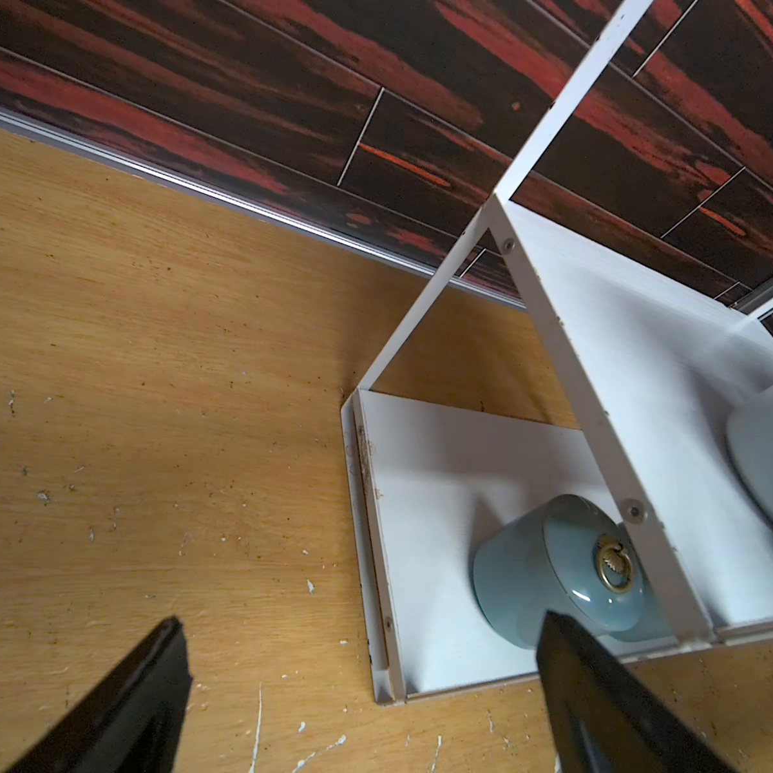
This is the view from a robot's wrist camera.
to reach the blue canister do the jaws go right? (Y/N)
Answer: Y
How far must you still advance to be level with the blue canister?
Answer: 4.3 in
